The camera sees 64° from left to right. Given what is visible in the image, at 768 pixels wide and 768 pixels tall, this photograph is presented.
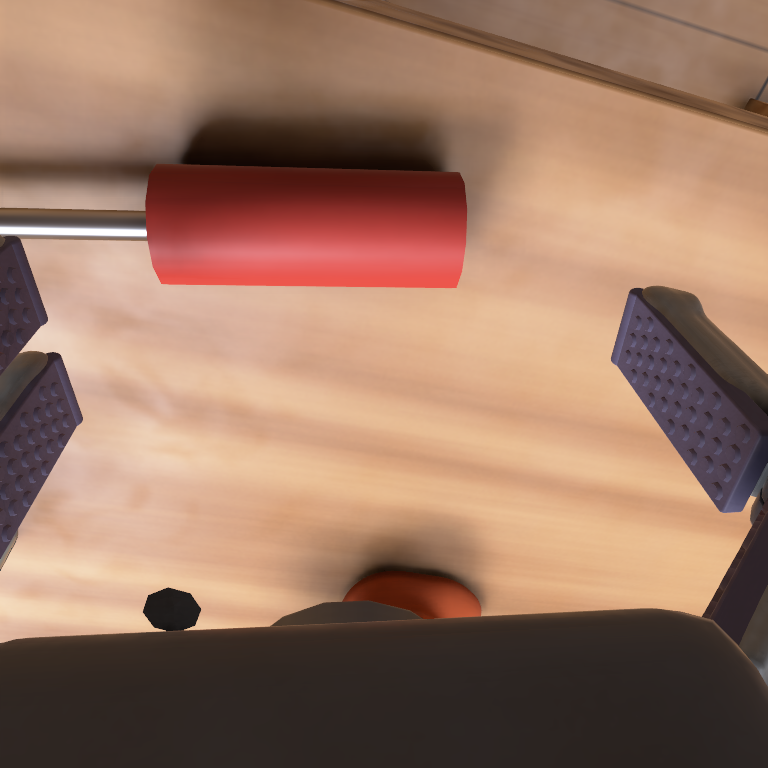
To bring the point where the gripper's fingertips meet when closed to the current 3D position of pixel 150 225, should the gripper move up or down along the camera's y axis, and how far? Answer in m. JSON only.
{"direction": "up", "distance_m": 0.027}

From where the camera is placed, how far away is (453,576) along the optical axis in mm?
290

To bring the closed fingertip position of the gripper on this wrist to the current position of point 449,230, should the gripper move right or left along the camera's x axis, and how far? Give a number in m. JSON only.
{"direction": "right", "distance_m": 0.025}

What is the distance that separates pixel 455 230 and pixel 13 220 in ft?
0.376

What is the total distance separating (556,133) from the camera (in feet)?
0.571

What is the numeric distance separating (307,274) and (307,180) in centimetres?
2.4

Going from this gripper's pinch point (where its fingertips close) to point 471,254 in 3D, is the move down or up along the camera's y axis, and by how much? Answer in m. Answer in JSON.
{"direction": "up", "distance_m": 0.029}

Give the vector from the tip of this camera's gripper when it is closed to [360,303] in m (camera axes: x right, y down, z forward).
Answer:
(0.001, -0.015, 0.070)

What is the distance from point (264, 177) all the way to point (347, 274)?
3.2 cm

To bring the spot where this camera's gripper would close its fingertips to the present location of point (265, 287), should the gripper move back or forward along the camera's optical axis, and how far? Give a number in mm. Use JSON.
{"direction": "forward", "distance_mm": 64}

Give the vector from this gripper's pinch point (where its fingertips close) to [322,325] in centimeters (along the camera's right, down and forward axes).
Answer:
(-1.2, -0.8, 7.4)

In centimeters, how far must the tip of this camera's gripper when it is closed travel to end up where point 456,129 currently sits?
7.7

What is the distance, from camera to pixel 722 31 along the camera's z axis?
2.715ft

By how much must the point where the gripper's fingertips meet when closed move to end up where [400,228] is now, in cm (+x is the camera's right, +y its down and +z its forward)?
(1.3, -2.8, 2.4)

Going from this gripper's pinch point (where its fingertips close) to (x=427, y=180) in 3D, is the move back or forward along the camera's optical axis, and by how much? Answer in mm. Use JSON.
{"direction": "forward", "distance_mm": 28}

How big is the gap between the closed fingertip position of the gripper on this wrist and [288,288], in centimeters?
7.1

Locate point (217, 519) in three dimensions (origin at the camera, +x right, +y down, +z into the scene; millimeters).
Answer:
(-70, 57, 257)

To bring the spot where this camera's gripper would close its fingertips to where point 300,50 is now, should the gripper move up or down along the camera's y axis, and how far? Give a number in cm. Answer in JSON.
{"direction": "up", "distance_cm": 7.4}

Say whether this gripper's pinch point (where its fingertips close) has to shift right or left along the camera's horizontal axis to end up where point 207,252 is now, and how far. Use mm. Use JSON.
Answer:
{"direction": "left", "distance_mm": 36}

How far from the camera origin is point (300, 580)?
0.934 feet
